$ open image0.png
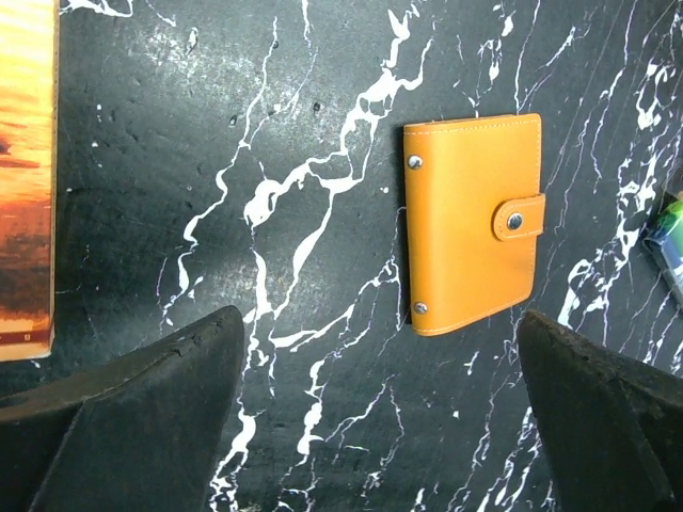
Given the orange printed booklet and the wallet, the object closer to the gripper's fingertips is the wallet.
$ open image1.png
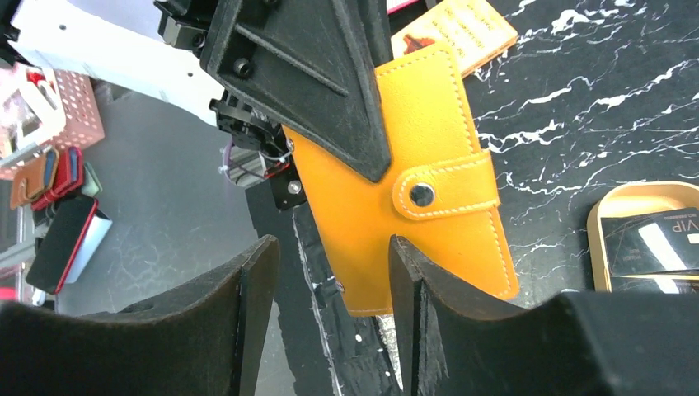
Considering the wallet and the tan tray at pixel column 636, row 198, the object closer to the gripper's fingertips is the wallet.
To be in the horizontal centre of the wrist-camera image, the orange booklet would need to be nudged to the left.
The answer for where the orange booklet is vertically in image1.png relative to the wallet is up.
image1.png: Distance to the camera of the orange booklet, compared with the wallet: farther.
